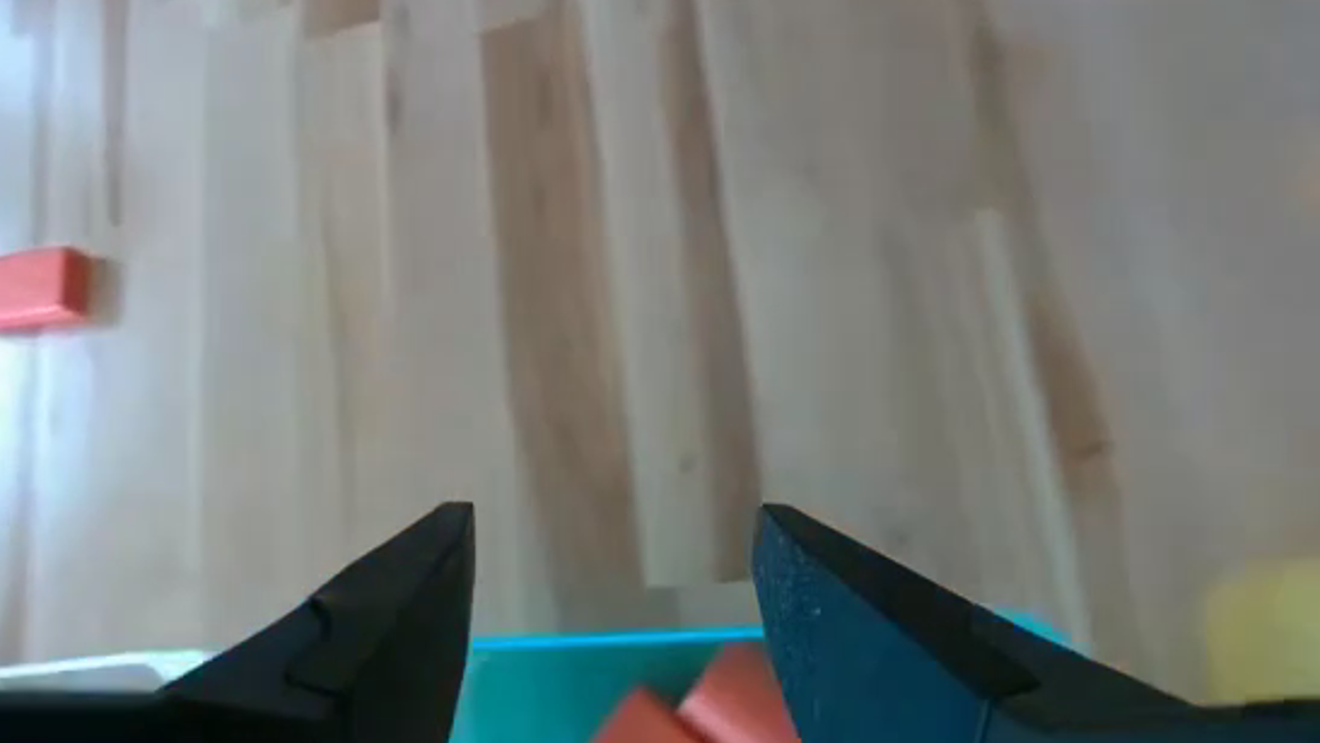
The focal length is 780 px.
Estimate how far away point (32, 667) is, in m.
0.327
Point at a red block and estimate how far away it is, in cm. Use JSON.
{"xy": [734, 712], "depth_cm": 22.9}
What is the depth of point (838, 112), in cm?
28.0
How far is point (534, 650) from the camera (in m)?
0.275
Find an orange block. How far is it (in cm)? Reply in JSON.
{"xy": [22, 288], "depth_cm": 34.7}
